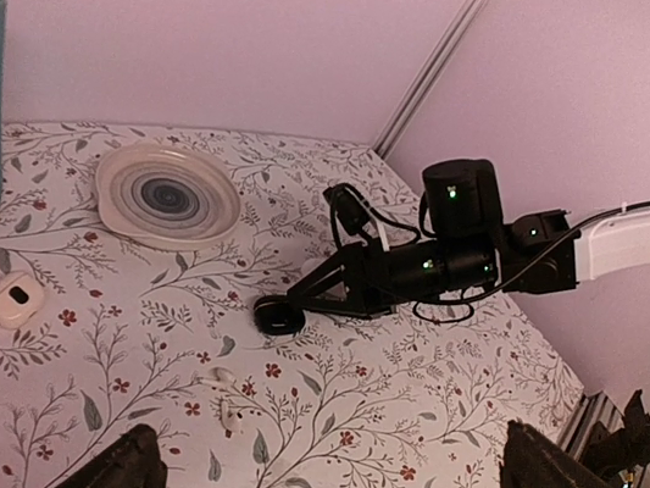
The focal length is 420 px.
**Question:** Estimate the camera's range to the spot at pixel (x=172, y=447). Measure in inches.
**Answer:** About 11.2 inches.

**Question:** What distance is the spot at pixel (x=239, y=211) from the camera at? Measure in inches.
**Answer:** About 20.4 inches.

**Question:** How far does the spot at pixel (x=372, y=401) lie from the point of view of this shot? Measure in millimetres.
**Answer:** About 413 millimetres.

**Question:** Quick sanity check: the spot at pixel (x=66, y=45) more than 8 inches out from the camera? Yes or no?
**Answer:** Yes.

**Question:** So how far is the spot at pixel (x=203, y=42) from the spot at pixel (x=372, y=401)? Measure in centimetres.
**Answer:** About 53.0 centimetres.

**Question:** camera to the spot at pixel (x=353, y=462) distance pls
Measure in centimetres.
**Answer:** About 34.7 centimetres.

